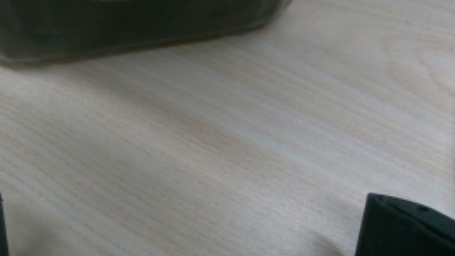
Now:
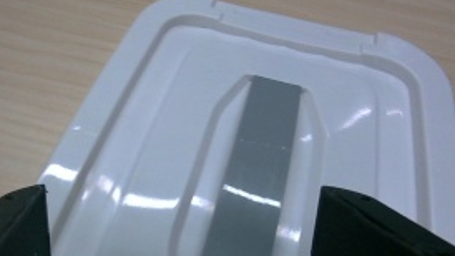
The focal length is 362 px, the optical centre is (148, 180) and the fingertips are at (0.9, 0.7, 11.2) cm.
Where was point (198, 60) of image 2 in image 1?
out of view
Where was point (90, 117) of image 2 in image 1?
out of view
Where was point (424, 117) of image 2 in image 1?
out of view
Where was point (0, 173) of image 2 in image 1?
[424, 17]
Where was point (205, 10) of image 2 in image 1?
out of view
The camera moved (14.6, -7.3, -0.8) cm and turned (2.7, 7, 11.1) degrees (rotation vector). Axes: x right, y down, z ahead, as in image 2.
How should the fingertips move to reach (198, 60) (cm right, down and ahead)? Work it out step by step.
Same point in image 1: out of view, so can't triangulate
Depth by eye ≈ 20.4 cm
Right of the camera = (x - centre x) × depth / focal length = (198 - 148) × 20.4 / 362 = 2.8 cm
Down from the camera = (y - centre y) × depth / focal length = (60 - 180) × 20.4 / 362 = -6.8 cm
Offset = (right, down, depth) - fingertips = (2.8, -6.8, 20.4) - (0.9, 0.7, 11.2) = (1.9, -7.5, 9.2) cm
Would closing now pinch that exact spot? no
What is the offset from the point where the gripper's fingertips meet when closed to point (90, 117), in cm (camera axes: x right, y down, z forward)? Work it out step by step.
Same point in image 1: out of view, so can't triangulate
Depth by eye ≈ 17.6 cm
Right of the camera = (x - centre x) × depth / focal length = (90 - 148) × 17.6 / 362 = -2.8 cm
Down from the camera = (y - centre y) × depth / focal length = (117 - 180) × 17.6 / 362 = -3.1 cm
Offset = (right, down, depth) - fingertips = (-2.8, -3.1, 17.6) - (0.9, 0.7, 11.2) = (-3.7, -3.8, 6.4) cm
Would closing now pinch that exact spot? no
